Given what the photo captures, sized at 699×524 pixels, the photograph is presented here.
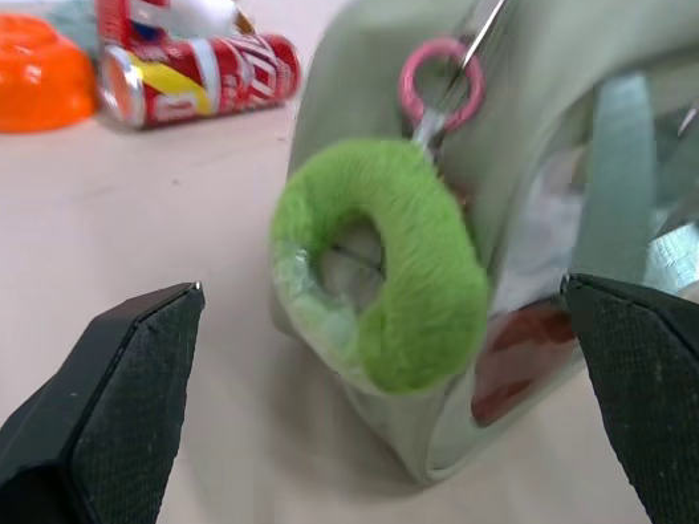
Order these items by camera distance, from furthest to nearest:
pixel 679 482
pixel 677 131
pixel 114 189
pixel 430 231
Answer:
pixel 114 189 → pixel 677 131 → pixel 430 231 → pixel 679 482

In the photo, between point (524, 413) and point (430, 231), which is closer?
point (430, 231)

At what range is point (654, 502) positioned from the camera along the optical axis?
0.244 feet

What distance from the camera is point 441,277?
115 mm

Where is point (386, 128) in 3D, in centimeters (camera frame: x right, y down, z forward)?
(1.0, -3.8, 14.8)

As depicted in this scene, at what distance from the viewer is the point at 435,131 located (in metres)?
0.134

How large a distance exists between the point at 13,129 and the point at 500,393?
1.075 feet

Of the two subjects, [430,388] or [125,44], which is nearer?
[430,388]

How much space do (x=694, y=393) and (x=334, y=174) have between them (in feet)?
0.303

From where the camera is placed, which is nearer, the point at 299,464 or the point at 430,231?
the point at 430,231

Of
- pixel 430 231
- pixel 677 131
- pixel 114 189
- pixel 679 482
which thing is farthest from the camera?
pixel 114 189

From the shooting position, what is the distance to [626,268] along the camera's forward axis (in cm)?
16.3

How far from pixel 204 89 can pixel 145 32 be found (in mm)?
70

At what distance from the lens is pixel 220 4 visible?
17.42 inches

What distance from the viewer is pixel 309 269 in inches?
5.51

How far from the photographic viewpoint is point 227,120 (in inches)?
15.31

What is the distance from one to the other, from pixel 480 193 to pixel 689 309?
59mm

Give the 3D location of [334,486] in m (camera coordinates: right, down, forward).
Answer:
(-0.005, 0.079, 0.183)

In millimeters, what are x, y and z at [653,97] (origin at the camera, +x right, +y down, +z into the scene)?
(84, -46, 146)

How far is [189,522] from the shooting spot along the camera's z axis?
163 mm

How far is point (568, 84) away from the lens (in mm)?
125

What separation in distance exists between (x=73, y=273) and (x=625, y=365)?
22.8cm

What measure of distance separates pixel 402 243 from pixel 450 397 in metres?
0.063
